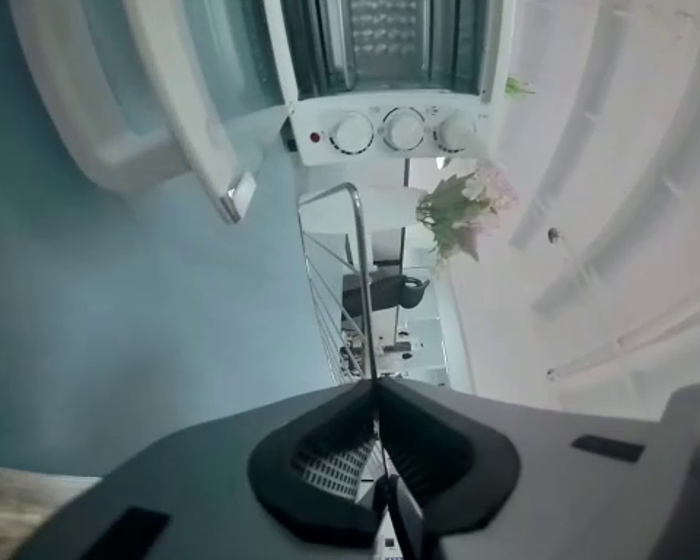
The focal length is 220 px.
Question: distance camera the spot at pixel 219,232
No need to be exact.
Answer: 15 centimeters

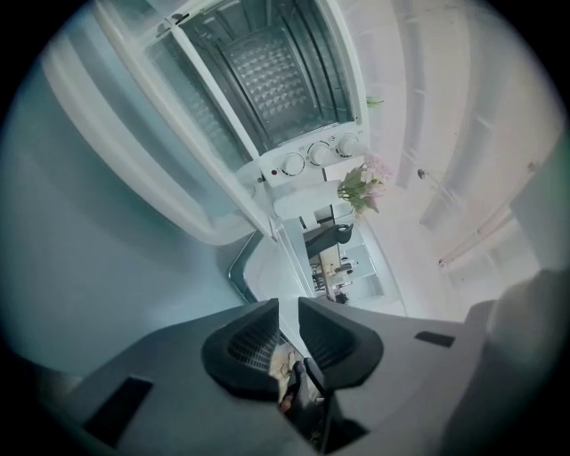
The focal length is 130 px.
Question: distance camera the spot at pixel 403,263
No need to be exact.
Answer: 242 centimeters

